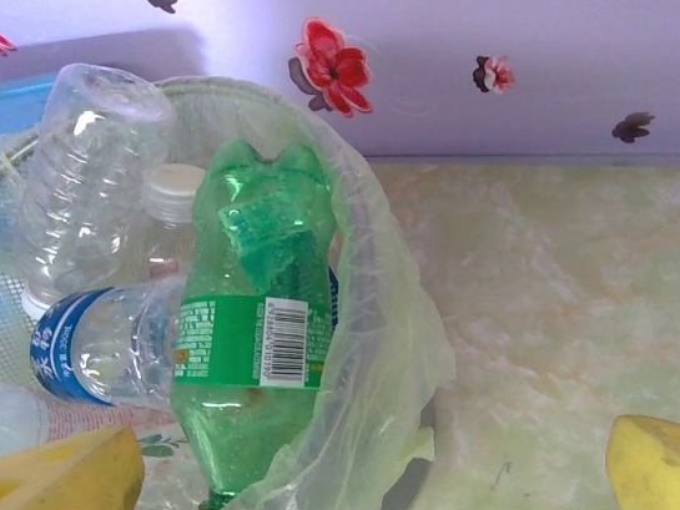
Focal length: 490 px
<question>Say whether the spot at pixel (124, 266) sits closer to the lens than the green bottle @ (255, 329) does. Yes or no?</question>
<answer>no</answer>
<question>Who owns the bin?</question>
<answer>Can't tell from the photo.</answer>
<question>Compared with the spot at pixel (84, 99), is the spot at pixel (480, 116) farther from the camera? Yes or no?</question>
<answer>yes</answer>
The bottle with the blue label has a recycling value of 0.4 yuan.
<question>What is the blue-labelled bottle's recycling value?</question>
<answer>Its recycling value is 0.4 yuan.</answer>
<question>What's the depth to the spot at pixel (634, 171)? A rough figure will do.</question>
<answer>about 45 cm</answer>
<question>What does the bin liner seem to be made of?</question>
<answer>Thin plastic</answer>
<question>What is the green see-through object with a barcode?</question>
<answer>It is a plastic drink bottle.</answer>
